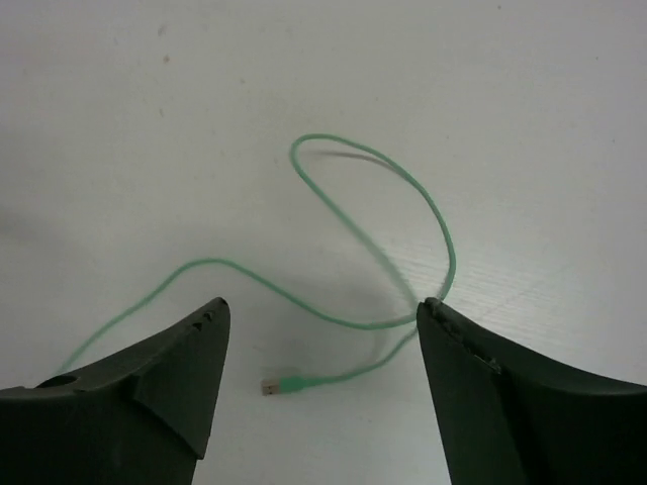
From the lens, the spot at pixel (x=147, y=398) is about 0.079 meters away.
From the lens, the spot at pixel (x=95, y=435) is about 0.062 meters away.
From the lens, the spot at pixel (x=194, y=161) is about 0.324 meters away.
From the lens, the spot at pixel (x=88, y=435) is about 0.060 meters away.
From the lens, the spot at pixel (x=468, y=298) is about 0.290 meters away.
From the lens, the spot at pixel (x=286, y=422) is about 0.294 meters away.
